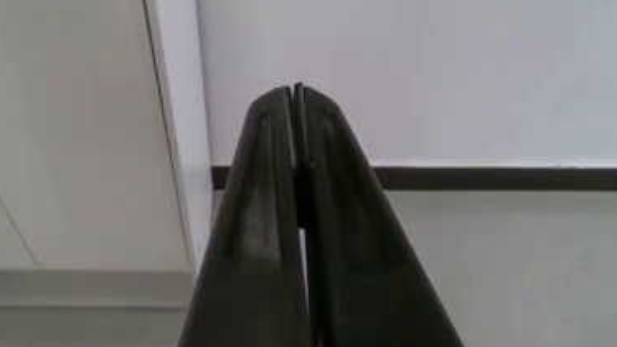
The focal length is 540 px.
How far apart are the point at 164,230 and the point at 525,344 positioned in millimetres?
737

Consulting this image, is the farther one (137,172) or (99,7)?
(137,172)

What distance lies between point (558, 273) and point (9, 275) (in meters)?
1.166

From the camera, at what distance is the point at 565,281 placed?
3.966ft

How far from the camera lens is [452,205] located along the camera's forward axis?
1.268 m

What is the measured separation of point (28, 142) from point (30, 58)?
7.16 inches

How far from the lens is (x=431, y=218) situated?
125.1 cm

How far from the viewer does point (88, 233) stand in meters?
1.029

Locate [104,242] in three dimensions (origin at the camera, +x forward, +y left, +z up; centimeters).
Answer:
(105.7, 40.9, -13.7)

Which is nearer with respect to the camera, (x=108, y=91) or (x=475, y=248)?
(x=108, y=91)

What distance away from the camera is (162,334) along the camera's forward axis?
1.084 m

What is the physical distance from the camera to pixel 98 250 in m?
1.088

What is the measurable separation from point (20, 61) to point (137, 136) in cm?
20.3

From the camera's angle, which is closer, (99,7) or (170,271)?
(99,7)

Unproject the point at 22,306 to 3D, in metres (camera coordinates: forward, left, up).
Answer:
(1.070, 0.586, -0.273)

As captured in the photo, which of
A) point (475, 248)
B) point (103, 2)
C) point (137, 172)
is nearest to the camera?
point (103, 2)

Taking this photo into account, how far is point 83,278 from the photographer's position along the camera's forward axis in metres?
1.119

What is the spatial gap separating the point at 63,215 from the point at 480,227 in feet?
2.898

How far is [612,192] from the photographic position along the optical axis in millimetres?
1320

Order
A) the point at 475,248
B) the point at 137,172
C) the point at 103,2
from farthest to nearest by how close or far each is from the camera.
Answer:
the point at 475,248 > the point at 137,172 > the point at 103,2

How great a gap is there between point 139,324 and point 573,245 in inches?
37.17

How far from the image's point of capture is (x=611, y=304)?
1.178 m

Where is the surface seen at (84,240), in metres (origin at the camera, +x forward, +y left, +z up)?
(1.046, 0.446, -0.133)
